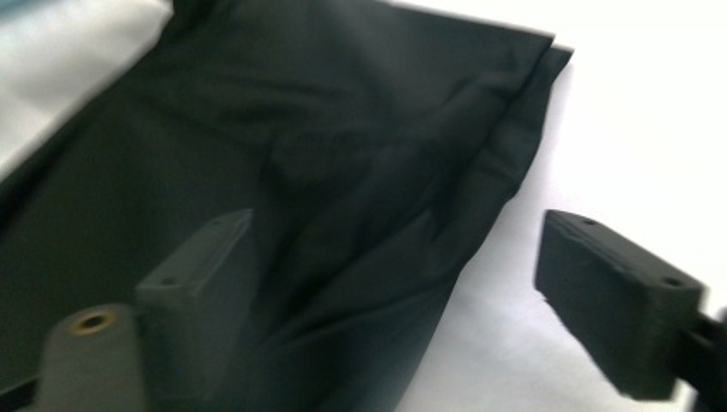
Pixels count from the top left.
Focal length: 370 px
Q1. Give the depth of the surface at (172, 345) relative to the camera.
A: 0.011m
B: 0.062m
C: 0.035m
D: 0.019m
A1. B

Q2. Answer this for the image: the surface at (609, 33) closer to the camera than the surface at (612, 296)?
A: Yes
B: No
A2. B

Q3. closer one? the surface at (684, 296) / the surface at (38, 182)
A: the surface at (684, 296)
B: the surface at (38, 182)
A3. A

Q4. Determine whether the surface at (681, 361) is located at a distance greater than 0.05m from the camera.
A: Yes
B: No
A4. A

Q5. Let me know the depth of the surface at (194, 297).
A: 0.533m
B: 0.261m
C: 0.128m
D: 0.063m
A5. D

Q6. Estimate how far the surface at (38, 182) lies from the surface at (684, 296) in the physical scene.
A: 0.507m
B: 0.127m
C: 0.254m
D: 1.012m
A6. C

